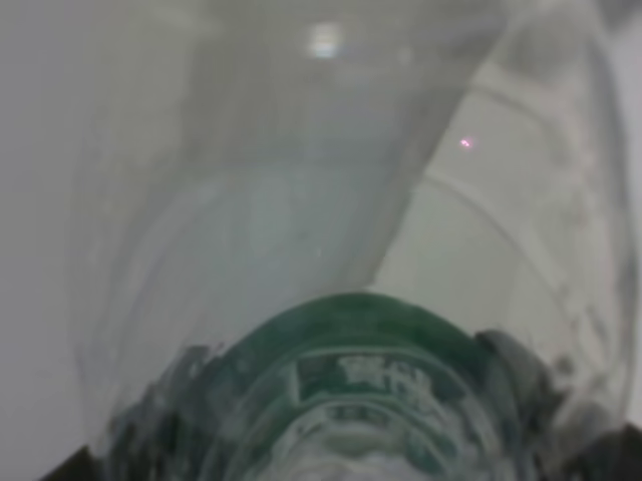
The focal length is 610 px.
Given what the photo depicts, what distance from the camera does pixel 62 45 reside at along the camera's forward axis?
0.910 feet

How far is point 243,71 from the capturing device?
287 millimetres

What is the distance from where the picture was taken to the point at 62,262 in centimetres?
27.8

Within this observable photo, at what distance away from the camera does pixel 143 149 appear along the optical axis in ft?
0.939

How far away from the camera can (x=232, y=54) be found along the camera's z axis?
0.287 metres

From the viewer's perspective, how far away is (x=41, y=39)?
27.6cm
